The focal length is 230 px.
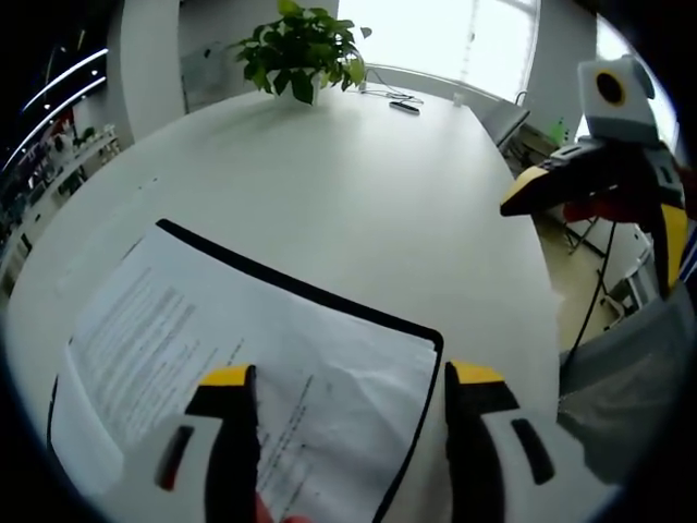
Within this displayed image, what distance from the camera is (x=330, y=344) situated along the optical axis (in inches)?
5.05

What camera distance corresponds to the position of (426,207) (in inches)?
9.68

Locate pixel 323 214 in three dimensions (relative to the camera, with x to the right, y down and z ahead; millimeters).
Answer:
(-27, -47, 222)

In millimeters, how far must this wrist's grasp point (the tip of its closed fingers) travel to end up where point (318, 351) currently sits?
25

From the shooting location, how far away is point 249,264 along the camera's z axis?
17.4 cm

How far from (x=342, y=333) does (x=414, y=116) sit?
2.260 ft

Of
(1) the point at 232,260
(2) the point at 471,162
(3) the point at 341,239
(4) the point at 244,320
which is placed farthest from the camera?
(2) the point at 471,162

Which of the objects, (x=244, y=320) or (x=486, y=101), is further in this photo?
(x=486, y=101)

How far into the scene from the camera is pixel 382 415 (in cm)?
10.2

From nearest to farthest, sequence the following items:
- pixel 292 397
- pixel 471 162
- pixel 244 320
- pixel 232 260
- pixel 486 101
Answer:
1. pixel 292 397
2. pixel 244 320
3. pixel 232 260
4. pixel 471 162
5. pixel 486 101

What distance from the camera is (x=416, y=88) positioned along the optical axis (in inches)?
60.60

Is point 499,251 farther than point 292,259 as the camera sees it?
Yes

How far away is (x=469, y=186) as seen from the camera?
29.8cm

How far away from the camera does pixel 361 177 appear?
276mm

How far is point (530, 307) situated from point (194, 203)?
386 mm

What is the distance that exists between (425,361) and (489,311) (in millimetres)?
81

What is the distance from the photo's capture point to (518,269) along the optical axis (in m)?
0.197

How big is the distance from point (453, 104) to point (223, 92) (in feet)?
8.470

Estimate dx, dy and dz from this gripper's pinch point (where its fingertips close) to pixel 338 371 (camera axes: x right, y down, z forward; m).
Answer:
(-0.011, 0.003, 0.002)

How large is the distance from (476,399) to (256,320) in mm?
130

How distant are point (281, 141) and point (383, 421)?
0.415m

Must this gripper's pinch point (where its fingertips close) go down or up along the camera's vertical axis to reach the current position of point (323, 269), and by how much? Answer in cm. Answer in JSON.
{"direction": "up", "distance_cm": 5.2}

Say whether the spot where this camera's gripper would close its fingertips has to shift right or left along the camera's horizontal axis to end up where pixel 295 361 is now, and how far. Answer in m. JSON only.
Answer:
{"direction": "left", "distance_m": 0.035}

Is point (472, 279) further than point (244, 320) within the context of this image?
Yes

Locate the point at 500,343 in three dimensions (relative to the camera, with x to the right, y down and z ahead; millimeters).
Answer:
(118, 65, 144)

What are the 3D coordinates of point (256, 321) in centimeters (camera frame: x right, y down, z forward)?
(-6.1, 3.9, 13.6)

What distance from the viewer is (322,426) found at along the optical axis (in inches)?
3.82
